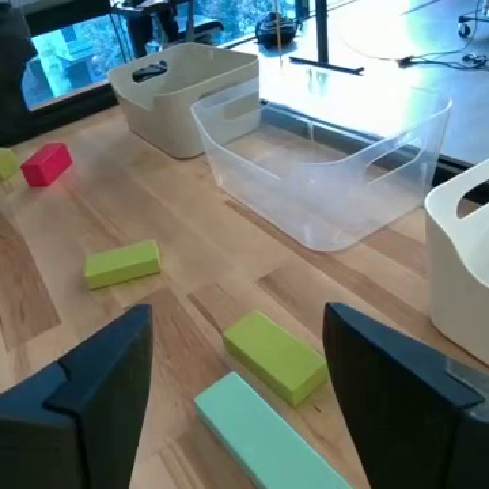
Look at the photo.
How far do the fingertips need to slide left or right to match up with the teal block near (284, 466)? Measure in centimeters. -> Should be 2.8 cm right.
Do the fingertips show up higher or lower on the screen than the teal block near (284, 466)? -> The fingertips are higher in the image.
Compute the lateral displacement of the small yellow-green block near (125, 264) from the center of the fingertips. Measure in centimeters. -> 7.2 cm left, roughly.
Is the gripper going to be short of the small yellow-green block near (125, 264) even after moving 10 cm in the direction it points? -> yes
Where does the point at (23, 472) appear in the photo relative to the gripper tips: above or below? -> The point at (23, 472) appears below the gripper tips in the photo.
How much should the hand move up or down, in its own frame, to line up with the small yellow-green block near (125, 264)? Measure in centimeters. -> Move 8.4 cm down.
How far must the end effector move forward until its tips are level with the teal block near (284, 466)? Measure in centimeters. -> 6.0 cm ahead.
